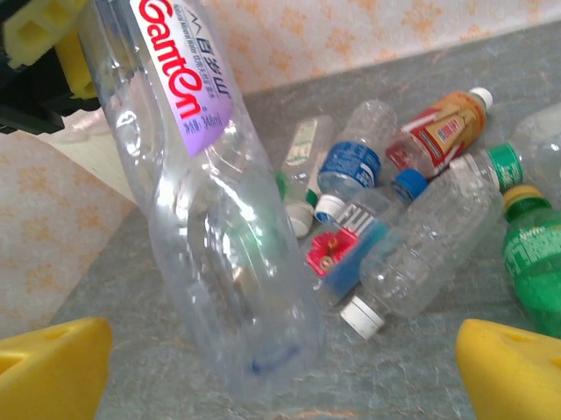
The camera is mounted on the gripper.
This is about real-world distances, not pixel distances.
pixel x=327, y=61 / pixel x=320, y=407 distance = 59.1 centimetres.
camera range to pixel x=327, y=61 = 66.3 centimetres.
viewer distance to pixel x=120, y=129 = 12.4 centimetres.
pixel x=381, y=375 distance to camera = 27.7 centimetres.
distance between pixel x=135, y=273 and pixel x=381, y=375 = 42.1 centimetres.
lens-to-pixel x=21, y=56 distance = 12.7 centimetres.
farther item, pixel x=345, y=311 vs pixel x=135, y=273 = Pixel x=135, y=273.
distance pixel x=345, y=311 to pixel x=120, y=129 = 22.5 centimetres.
